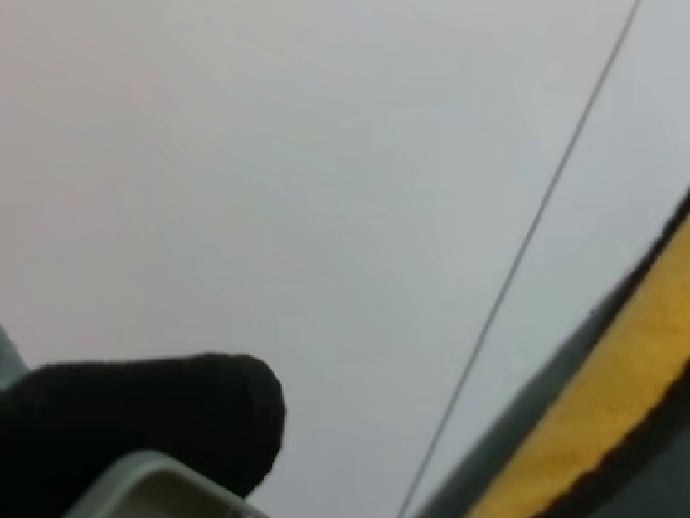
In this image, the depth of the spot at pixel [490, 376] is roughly 63 centimeters.
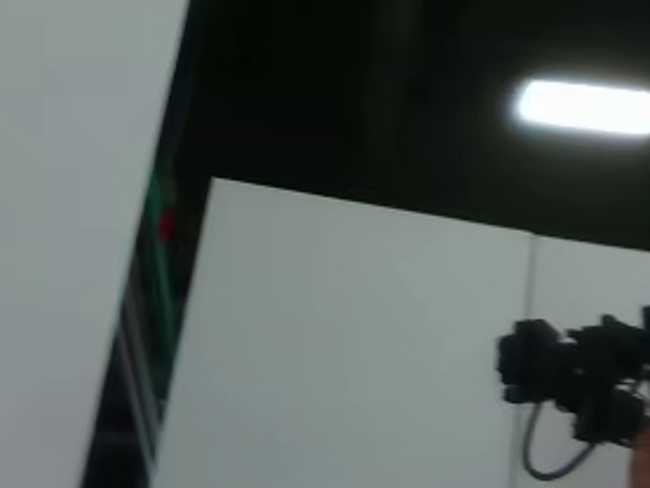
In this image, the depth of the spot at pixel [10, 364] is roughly 93 centimeters.
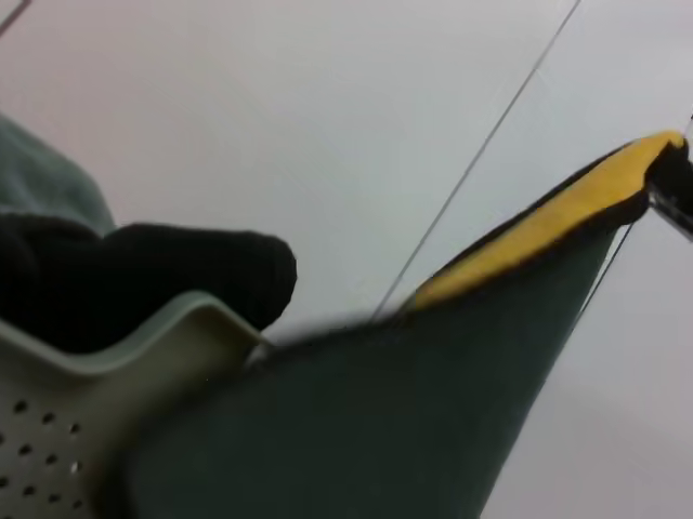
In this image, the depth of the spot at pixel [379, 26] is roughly 54 centimeters.
